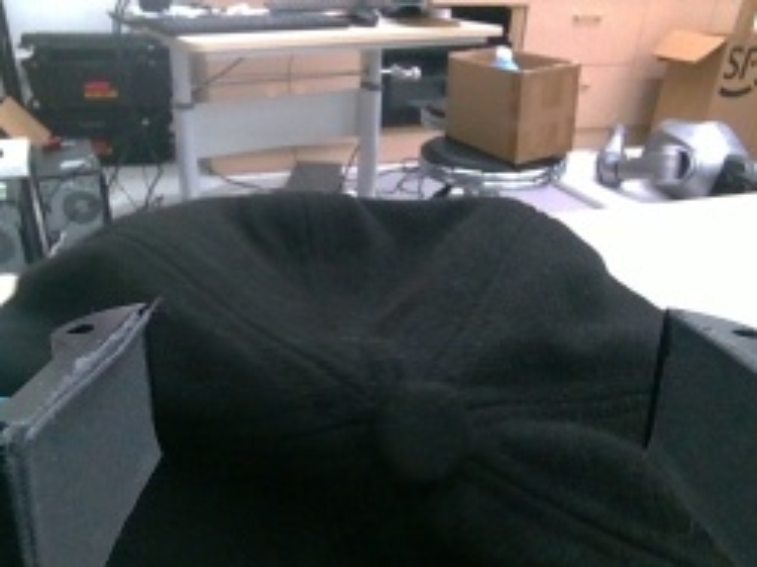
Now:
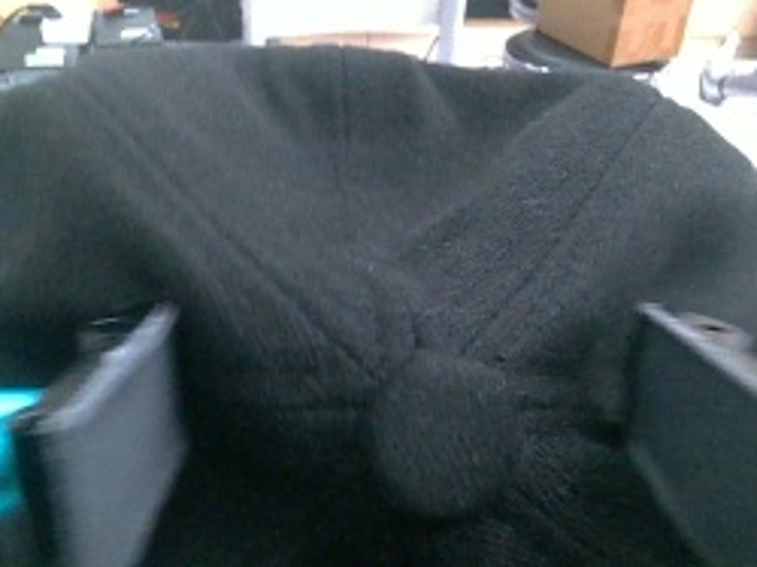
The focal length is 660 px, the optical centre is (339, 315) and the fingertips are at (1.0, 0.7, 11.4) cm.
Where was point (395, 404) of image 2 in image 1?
[391, 415]
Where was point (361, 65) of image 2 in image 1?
[317, 206]
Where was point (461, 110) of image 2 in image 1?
[396, 232]
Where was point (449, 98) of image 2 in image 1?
[386, 225]
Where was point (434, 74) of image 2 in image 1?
[372, 208]
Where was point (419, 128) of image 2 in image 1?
[367, 248]
